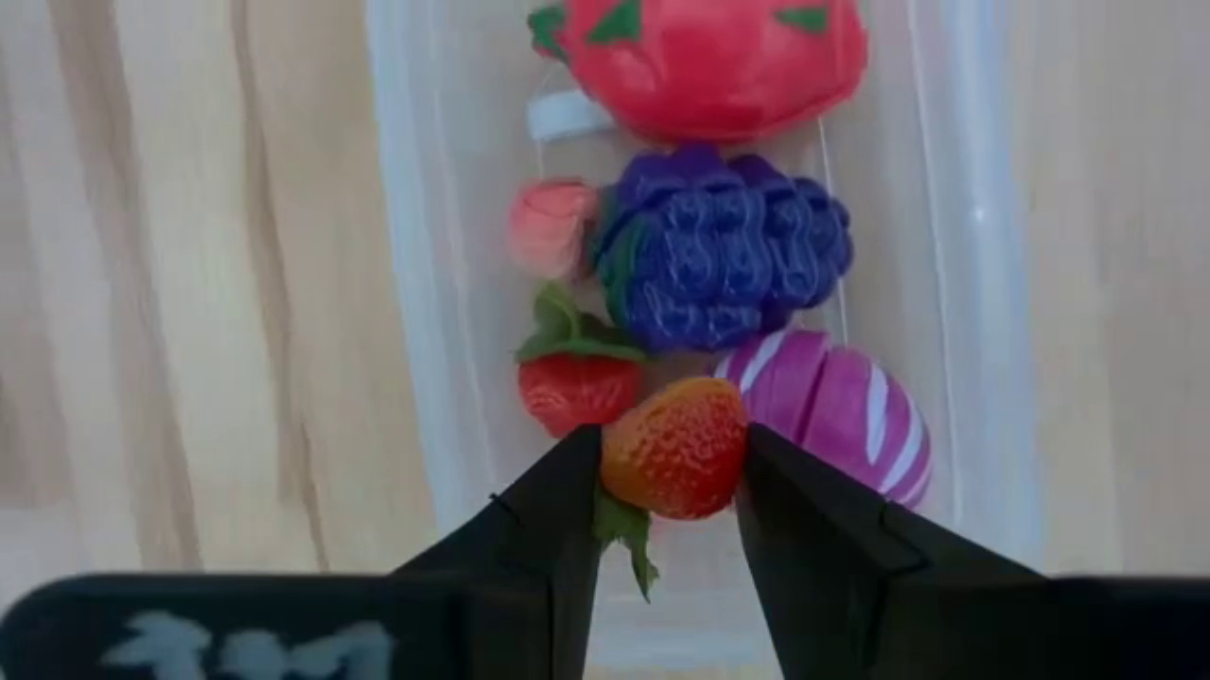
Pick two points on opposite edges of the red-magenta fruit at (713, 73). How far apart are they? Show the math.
Real span ≈ 6.6 cm
Opposite edges: (571, 73), (863, 73)
Apparent span = 863 - 571 = 292 px
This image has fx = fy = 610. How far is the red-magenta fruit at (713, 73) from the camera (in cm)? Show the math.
Depth = focal length * real span / apparent span = 610 * 6.6 / 292 = 13.8 cm
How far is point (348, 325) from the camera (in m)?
0.192
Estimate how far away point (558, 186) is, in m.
0.155
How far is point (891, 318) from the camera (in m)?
0.166
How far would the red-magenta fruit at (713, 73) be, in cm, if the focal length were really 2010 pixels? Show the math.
Depth = focal length * real span / apparent span = 2010 * 6.6 / 292 = 45.4 cm
